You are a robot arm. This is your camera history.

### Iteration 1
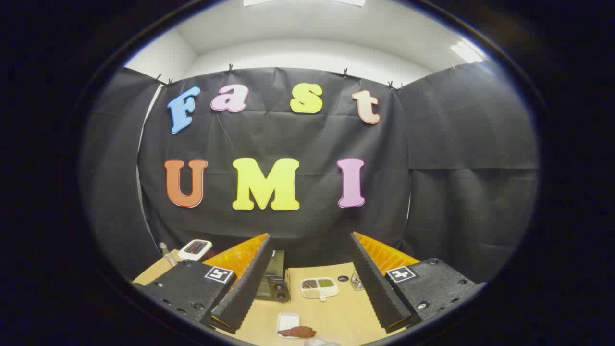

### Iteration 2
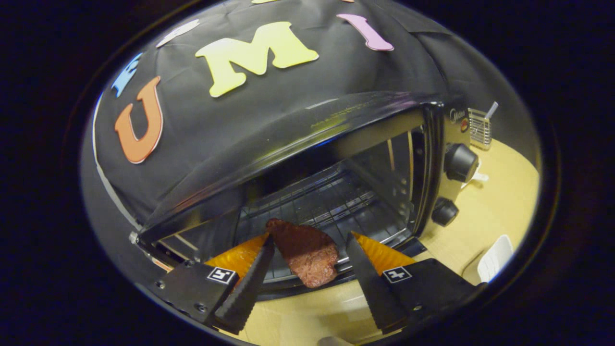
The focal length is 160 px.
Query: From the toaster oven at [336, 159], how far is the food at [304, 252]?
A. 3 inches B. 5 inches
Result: B. 5 inches
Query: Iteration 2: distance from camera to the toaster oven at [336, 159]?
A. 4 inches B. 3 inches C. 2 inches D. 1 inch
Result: B. 3 inches
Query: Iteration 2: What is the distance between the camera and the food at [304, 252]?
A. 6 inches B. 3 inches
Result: A. 6 inches
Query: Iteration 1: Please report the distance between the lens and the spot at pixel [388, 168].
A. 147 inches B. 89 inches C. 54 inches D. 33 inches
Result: D. 33 inches
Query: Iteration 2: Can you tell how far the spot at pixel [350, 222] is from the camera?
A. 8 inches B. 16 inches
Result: A. 8 inches
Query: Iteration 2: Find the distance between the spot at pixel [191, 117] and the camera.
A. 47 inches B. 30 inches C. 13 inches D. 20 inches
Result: C. 13 inches
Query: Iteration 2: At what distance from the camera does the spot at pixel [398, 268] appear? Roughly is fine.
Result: 3 inches
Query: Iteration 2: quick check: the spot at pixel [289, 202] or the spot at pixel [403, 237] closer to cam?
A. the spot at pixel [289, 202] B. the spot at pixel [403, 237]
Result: B. the spot at pixel [403, 237]
